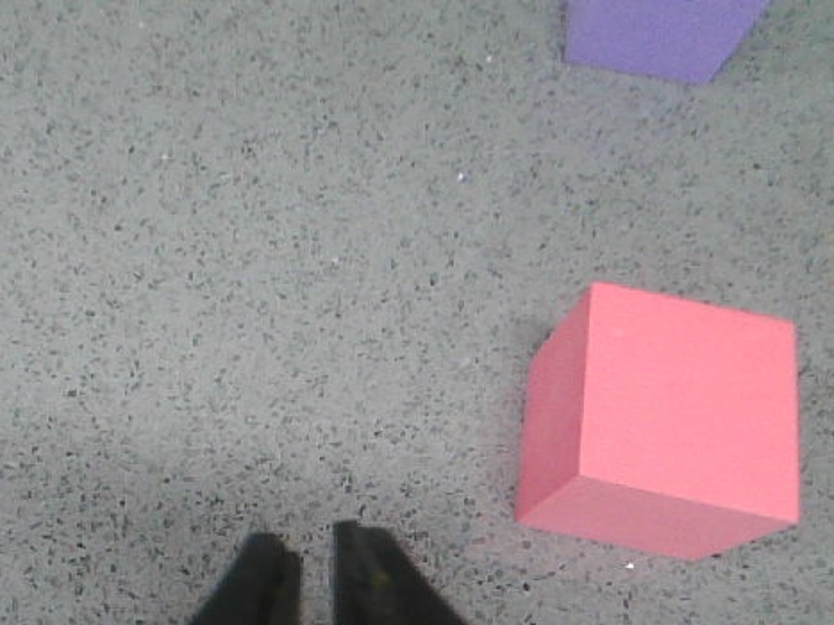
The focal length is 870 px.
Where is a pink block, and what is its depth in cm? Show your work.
Position in the image: (661, 409)
Opposite edges: (528, 397), (797, 450)
Span in pixels = √((797 − 528)² + (450 − 397)²) = 274 px
Real span ≈ 8.1 cm
Depth = focal length × real span / span in pixels = 870 × 8.1 / 274 = 25.7 cm
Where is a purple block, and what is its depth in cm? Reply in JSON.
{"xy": [677, 40], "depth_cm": 34.5}
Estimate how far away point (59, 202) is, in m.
0.32
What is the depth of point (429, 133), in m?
0.34
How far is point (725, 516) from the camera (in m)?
0.24
